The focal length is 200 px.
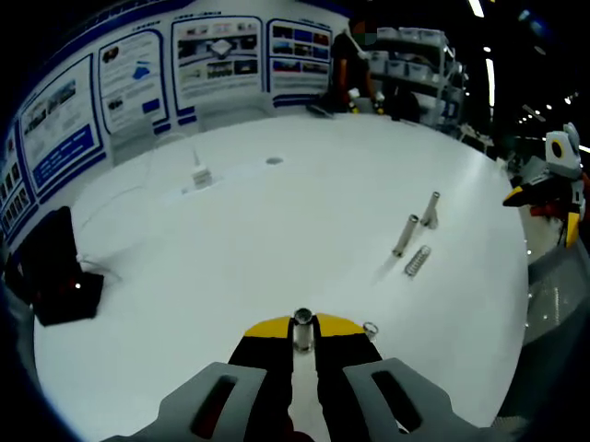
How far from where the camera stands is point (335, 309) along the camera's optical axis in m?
0.173

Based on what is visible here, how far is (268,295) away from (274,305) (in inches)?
0.52

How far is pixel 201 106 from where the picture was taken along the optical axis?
2.351 ft

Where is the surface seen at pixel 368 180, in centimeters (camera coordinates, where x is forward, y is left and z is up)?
(37.1, -14.2, 9.1)

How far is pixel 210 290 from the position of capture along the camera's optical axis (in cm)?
18.5

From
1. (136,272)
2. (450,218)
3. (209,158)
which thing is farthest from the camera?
(209,158)

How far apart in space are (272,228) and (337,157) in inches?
11.76

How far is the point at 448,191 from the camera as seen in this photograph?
14.23 inches

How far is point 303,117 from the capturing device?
94.5 cm

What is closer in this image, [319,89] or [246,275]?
[246,275]

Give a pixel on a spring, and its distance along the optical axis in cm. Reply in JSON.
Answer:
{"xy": [370, 327], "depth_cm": 15.6}

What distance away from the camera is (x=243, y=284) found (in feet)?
0.633

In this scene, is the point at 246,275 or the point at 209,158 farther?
the point at 209,158

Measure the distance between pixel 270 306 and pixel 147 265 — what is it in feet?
0.588

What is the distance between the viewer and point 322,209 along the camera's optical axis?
29.3 centimetres

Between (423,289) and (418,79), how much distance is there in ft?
8.545

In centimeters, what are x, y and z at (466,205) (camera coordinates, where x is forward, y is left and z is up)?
(32.1, -38.1, 4.5)

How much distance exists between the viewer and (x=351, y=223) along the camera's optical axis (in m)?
0.269
